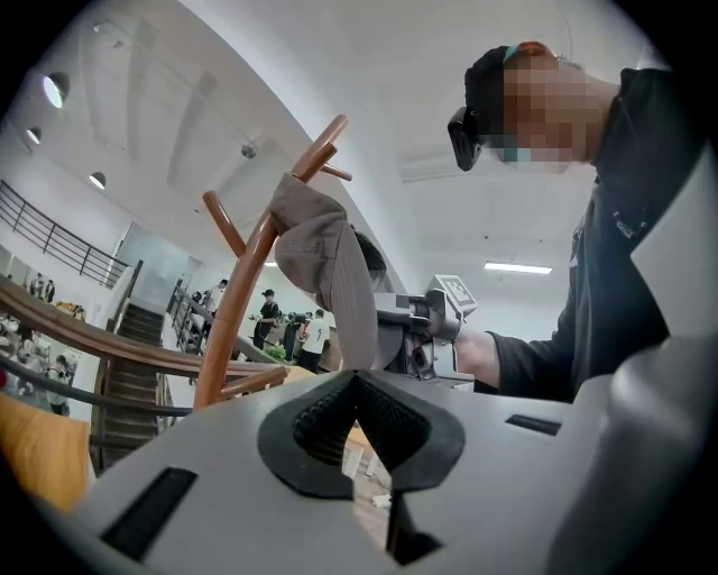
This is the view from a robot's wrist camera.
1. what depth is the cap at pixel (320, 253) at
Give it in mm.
134 mm
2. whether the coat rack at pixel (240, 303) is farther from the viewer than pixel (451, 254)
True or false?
false
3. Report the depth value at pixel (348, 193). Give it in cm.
104.6 cm
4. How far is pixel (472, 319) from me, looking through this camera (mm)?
3330 mm
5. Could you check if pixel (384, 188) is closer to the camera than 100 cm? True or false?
false
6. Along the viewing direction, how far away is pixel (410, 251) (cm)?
260.6 cm
